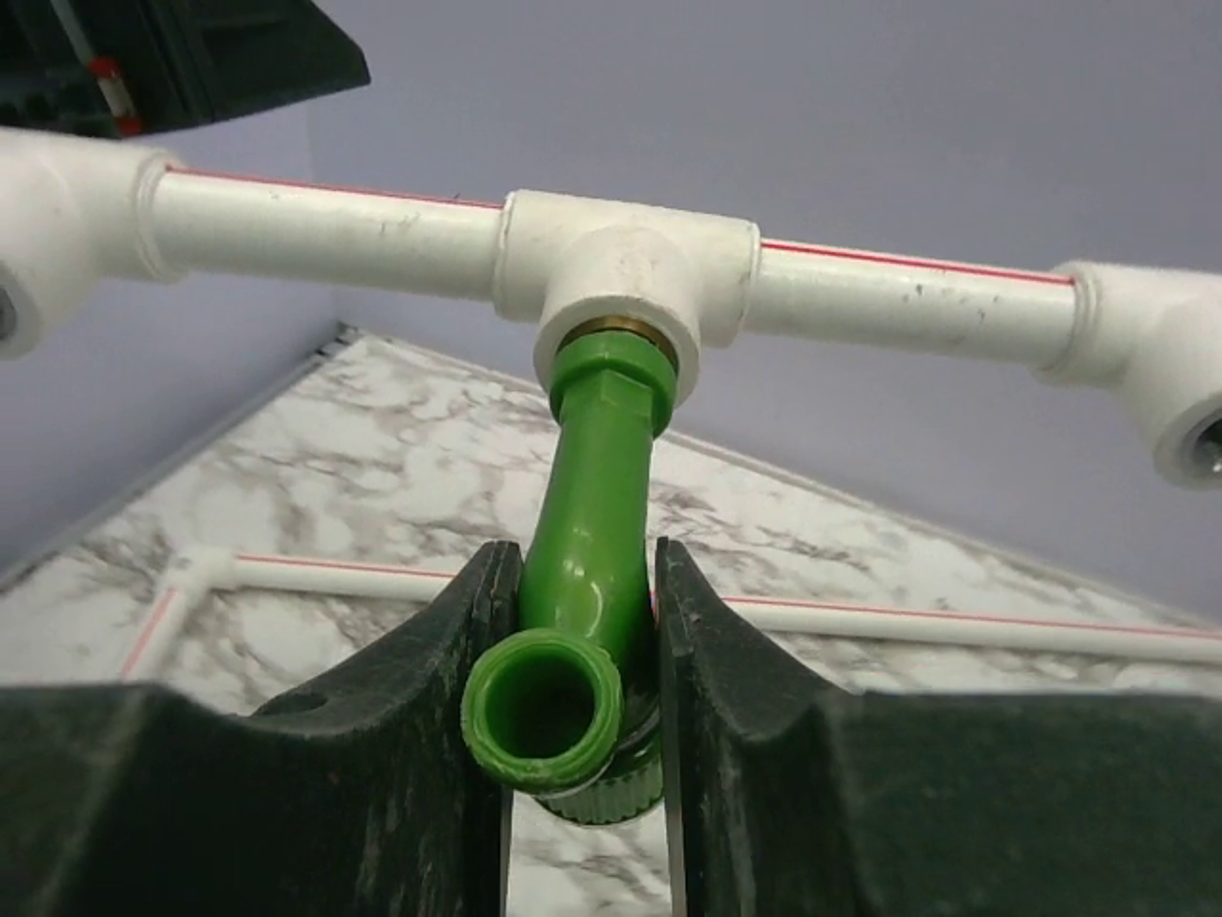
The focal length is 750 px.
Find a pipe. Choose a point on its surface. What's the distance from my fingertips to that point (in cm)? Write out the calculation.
Where the fingertips would meet: pixel (587, 562), depth: about 14.9 cm
Pipe: pixel (231, 224), depth: about 18.1 cm
Forward = object depth - fingertip depth = 18.1 - 14.9 = 3.2 cm
Right of the fingertips: about -8.8 cm
Down from the fingertips: about -7.8 cm
Straight-line distance = sqrt(forward^2 + right^2 + down^2) = sqrt(3.2^2 + (-8.8)^2 + (-7.8)^2) = 12.2 cm
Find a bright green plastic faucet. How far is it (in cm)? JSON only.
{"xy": [562, 698], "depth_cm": 10.2}
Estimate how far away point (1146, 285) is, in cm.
19.0
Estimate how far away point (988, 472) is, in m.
0.655
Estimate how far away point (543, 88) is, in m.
0.613
